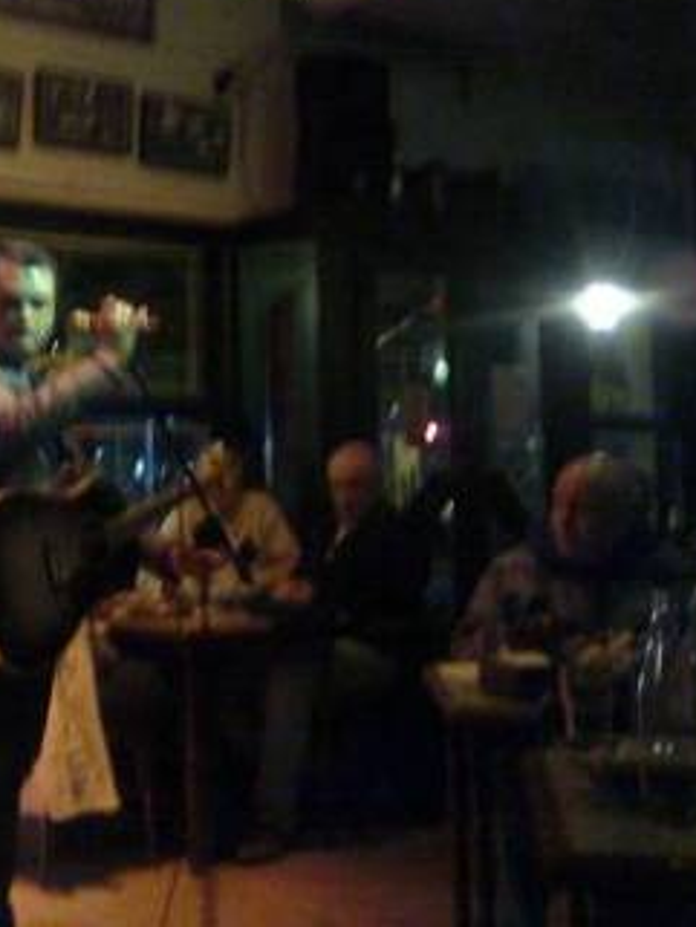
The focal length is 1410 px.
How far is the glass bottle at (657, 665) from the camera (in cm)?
133.7
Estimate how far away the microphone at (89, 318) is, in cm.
197.7
